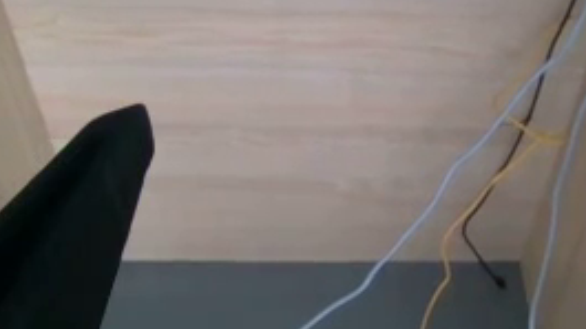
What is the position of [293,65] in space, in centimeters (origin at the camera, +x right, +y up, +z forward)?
(0.5, 12.7, 97.8)

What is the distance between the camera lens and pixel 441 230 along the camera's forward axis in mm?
1198

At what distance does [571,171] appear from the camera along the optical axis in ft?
3.304

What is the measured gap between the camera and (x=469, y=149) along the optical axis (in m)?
1.064

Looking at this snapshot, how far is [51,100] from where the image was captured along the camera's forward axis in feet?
3.424

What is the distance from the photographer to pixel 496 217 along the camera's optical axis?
3.808 feet

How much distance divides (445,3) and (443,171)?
29.6 centimetres

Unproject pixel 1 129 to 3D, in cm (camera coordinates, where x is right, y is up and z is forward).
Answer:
(-34.2, 4.1, 94.4)

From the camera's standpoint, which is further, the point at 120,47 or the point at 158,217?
the point at 158,217

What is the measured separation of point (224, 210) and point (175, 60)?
29.8 centimetres

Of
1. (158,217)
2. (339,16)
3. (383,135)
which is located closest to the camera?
(339,16)

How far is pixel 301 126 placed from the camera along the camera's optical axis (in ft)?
3.472

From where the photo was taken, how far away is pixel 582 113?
3.173 ft

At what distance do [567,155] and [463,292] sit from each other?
324 millimetres

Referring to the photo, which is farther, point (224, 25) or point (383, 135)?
point (383, 135)

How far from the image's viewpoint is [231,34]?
3.111 feet

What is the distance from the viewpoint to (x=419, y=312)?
3.955 ft

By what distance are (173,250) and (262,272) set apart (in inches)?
5.91

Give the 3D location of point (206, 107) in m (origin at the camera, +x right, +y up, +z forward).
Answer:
(-0.111, 0.076, 1.040)

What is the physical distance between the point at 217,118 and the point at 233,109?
2.8cm

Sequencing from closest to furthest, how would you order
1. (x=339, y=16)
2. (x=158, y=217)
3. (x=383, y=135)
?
(x=339, y=16), (x=383, y=135), (x=158, y=217)

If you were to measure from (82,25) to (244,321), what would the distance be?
53.3cm
